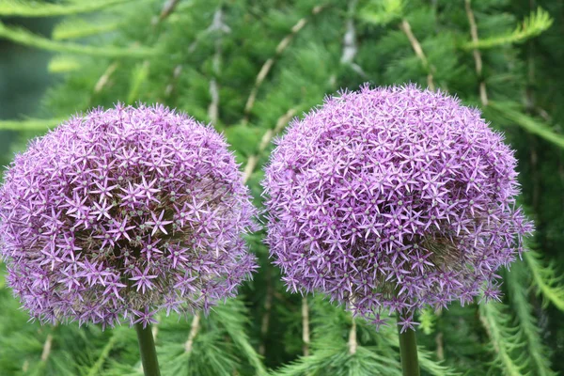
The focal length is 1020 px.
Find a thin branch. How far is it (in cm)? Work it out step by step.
Pixel: (274, 57)
Edges: (243, 121), (318, 6)
Apparent size = √((318 - 243)² + (121 - 6)²) = 137 px
Real size ≈ 10.0 cm
Distance from the camera = focal length × real size / apparent size = 1020 × 10.0 / 137 = 74.5 cm
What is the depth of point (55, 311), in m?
0.52
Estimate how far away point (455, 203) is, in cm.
49.1
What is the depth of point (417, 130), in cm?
50.1
